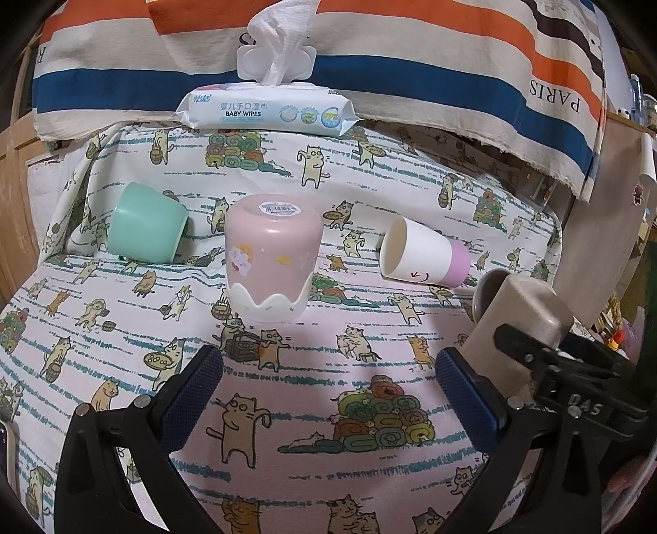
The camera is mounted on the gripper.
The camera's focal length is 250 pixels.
(1) If objects were handed over in order from the top of the image to the bottom, which of the pink cup at (272, 232) or the baby wipes pack would be handed over last?
Solution: The pink cup
(2) To line the pink cup at (272, 232) up horizontally with the green cup at (147, 225) in the image, which way should it not slide, left or right?
Solution: Right
(3) Which direction, right or left, should a viewer glance to move from the green cup at (147, 225) over to the pink cup at (272, 232) in this picture?
Solution: Right
